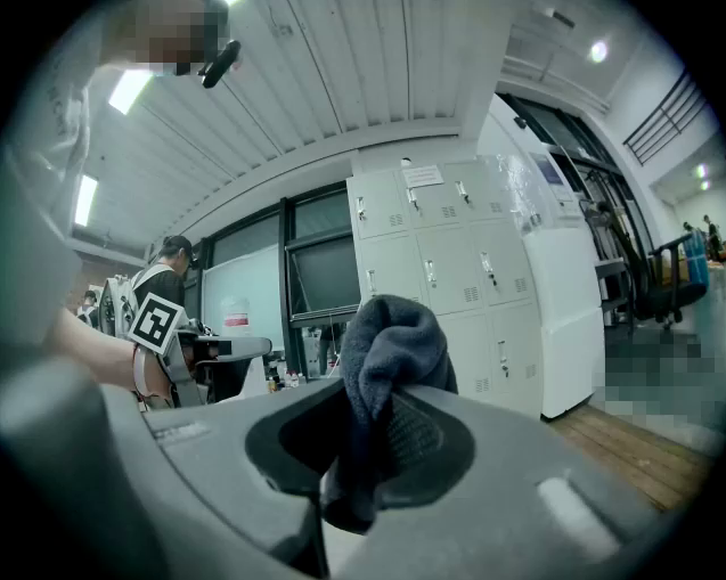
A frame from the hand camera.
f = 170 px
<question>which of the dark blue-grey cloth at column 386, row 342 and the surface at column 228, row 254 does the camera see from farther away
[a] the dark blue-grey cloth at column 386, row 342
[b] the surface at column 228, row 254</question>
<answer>b</answer>
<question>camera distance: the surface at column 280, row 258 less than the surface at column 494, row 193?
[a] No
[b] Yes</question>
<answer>a</answer>
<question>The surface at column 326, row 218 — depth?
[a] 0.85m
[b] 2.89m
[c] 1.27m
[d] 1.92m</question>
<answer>d</answer>
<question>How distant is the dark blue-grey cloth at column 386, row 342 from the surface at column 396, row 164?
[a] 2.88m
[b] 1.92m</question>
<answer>b</answer>
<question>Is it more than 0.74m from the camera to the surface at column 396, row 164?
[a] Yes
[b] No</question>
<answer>a</answer>
